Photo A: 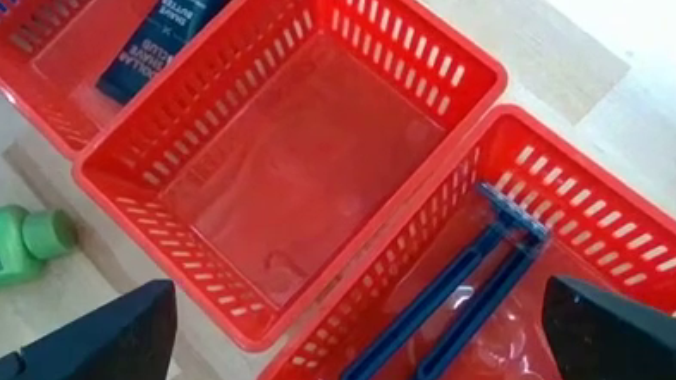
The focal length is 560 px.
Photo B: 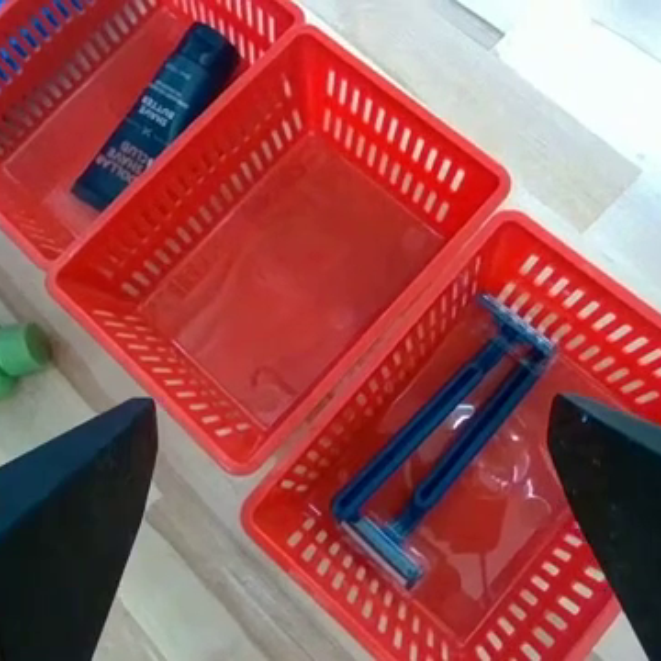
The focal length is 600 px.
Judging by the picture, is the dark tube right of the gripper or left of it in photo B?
Left.
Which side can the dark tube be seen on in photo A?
Left.
